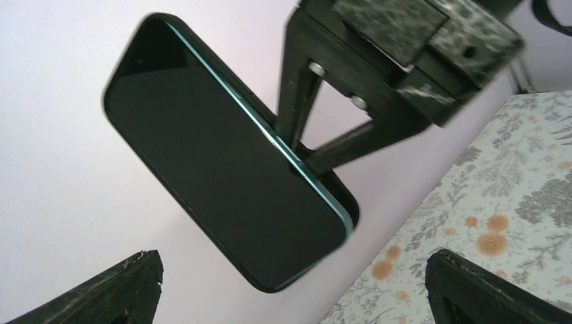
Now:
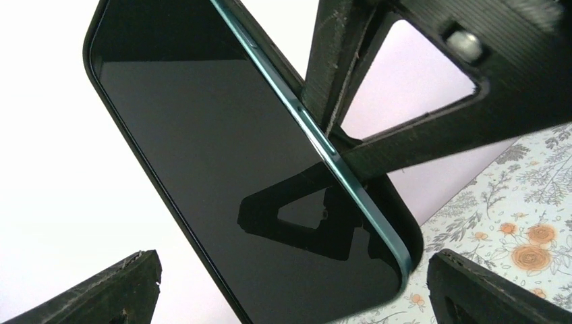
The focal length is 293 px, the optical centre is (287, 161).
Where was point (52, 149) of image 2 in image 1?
[55, 196]
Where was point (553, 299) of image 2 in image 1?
[512, 277]
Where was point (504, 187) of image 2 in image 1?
[465, 185]
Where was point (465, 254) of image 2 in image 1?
[439, 249]
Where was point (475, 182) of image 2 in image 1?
[440, 184]
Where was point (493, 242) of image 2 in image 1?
[460, 235]
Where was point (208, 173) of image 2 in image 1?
[234, 205]
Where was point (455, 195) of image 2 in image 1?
[425, 197]
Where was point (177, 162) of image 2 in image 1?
[207, 199]
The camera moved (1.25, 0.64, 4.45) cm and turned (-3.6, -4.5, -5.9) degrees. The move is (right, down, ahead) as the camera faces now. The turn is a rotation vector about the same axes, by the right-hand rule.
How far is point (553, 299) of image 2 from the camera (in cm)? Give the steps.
Match in image 1: (512, 277)
Lens distortion: small
Corrected for the turn = (512, 277) rotated by (3.6, 4.5, 5.9) degrees = (531, 287)
Disparity in x = 531 - 553 = -22 px
Pixels from centre = 531 - 287 = 244 px
Depth = (focal length * move right - pixels from centre * move ahead) / disparity = (293 * 1.25 - 244 * 4.45) / (-22) = (366.25 - 1085.8) / (-22) = -719.55 / (-22) = 32.7 cm
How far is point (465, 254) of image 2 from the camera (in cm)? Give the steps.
Match in image 1: (439, 249)
Lens distortion: small
Corrected for the turn = (439, 249) rotated by (3.6, 4.5, 5.9) degrees = (457, 249)
Disparity in x = 457 - 465 = -8 px, too small to triangulate
Depth by eye ≈ 43.1 cm
